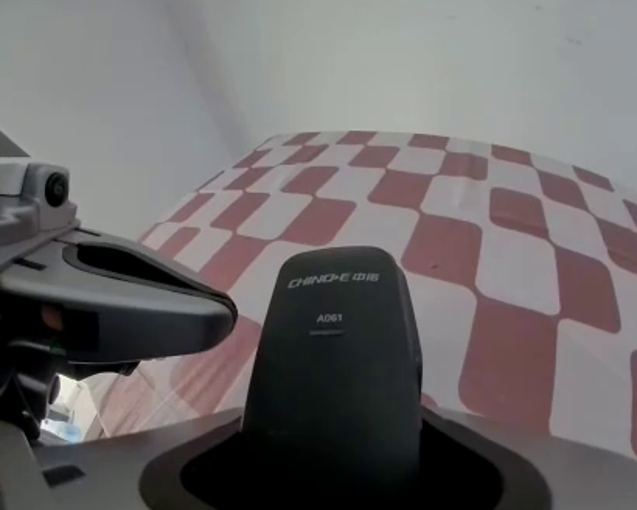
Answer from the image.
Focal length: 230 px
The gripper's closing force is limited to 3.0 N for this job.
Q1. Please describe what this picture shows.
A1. A black device with white lettering stands in the foreground beside grey gripper parts, with a red and white checkered cloth and a pale wall behind it.

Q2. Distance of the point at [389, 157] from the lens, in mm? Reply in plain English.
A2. The point at [389, 157] sits 348 millimeters from the camera.

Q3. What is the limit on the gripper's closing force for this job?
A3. 3.0 N

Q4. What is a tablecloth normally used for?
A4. It is used to cover and protect a table.

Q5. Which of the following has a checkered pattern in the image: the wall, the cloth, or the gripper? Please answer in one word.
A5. Cloth

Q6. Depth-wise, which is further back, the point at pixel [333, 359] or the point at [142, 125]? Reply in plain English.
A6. Given the point at pixel [333, 359] and the point at [142, 125], the farther one from the lens is the point at [142, 125].

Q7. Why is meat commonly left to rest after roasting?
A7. Resting allows the juices to redistribute so that the meat stays moist when it is cut.

